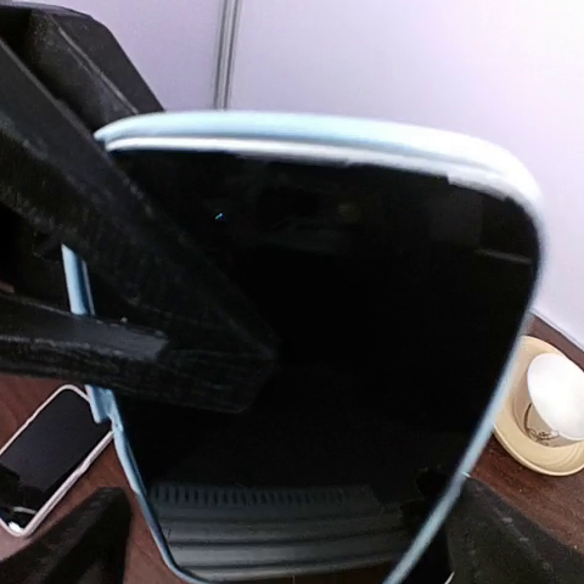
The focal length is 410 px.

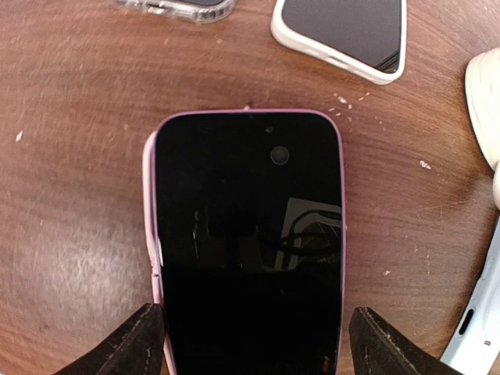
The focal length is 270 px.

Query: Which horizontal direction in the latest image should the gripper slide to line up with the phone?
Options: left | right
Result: right
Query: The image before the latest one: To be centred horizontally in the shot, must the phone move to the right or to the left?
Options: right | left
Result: right
